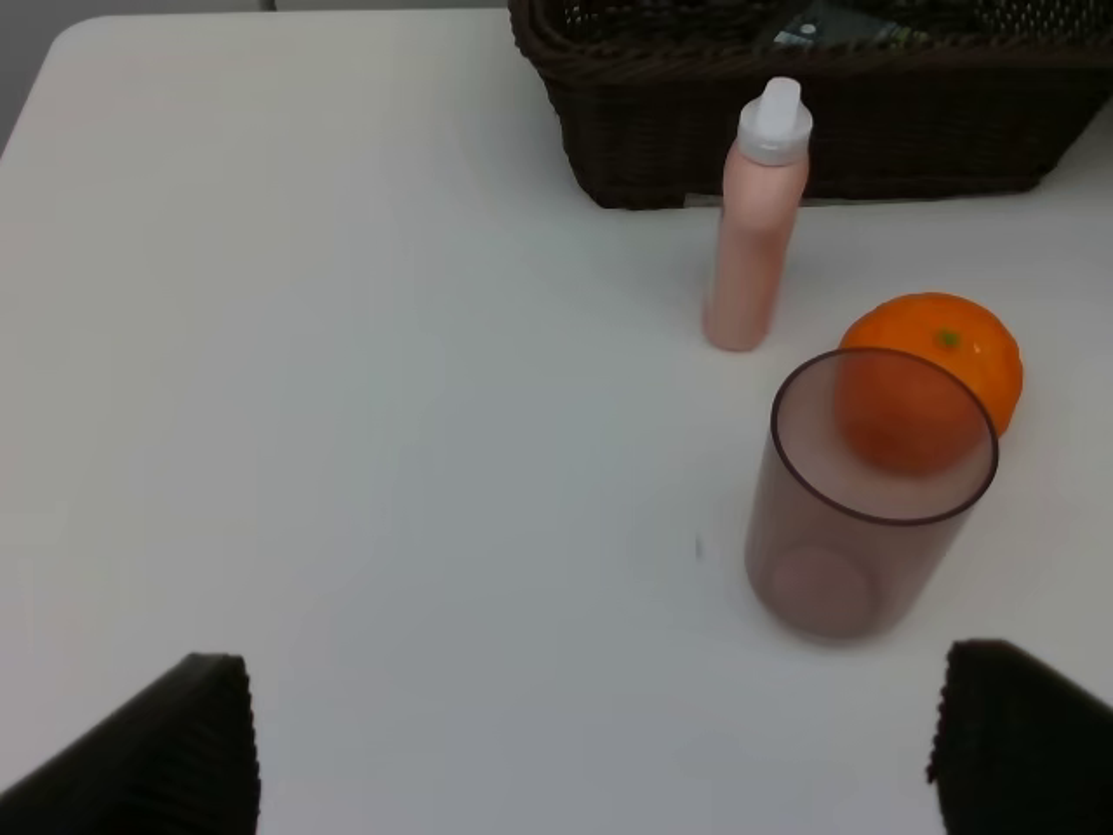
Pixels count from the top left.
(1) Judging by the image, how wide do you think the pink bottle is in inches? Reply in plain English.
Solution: Approximately 1 inch.
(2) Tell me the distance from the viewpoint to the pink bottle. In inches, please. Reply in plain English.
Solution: Roughly 16 inches from the viewpoint.
